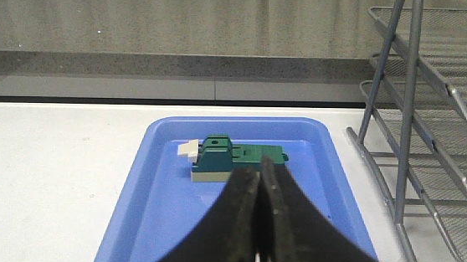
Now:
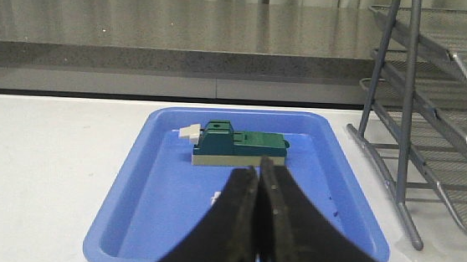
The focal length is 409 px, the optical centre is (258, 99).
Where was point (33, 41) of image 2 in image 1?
[27, 49]
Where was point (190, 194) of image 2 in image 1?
[190, 217]
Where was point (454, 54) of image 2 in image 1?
[453, 90]
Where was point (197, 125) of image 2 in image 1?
[196, 141]
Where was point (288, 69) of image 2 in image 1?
[287, 71]
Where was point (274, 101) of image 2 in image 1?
[274, 101]
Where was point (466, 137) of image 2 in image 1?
[463, 178]
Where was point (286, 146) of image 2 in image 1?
[285, 159]
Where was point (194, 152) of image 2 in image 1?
[193, 170]
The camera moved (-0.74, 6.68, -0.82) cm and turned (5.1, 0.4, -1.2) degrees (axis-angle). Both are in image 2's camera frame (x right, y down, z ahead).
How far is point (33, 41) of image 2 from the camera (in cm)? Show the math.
In image 1: (27, 49)
Lens distortion: small
Without the rotation = (27, 49) rotated by (-5.1, -0.4, 1.2) degrees = (26, 81)
Shift in y = 81 - 41 = 40 px
Pixels from centre = 81 - 99 = -18 px
Depth = (focal length * move down - pixels from centre * move ahead) / shift = (409 * 6.68 - (-18) * (-0.82)) / 40 = (2732.12 - 14.76) / 40 = 2717.36 / 40 = 67.9 cm
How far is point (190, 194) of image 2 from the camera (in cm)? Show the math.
In image 1: (190, 217)
Lens distortion: small
Without the rotation = (190, 217) rotated by (-5.1, -0.4, 1.2) degrees = (182, 256)
Shift in y = 256 - 194 = 62 px
Pixels from centre = 256 - 99 = 157 px
Depth = (focal length * move down - pixels from centre * move ahead) / shift = (409 * 6.68 - 157 * (-0.82)) / 62 = (2732.12 - (-128.74)) / 62 = 2860.86 / 62 = 46.1 cm
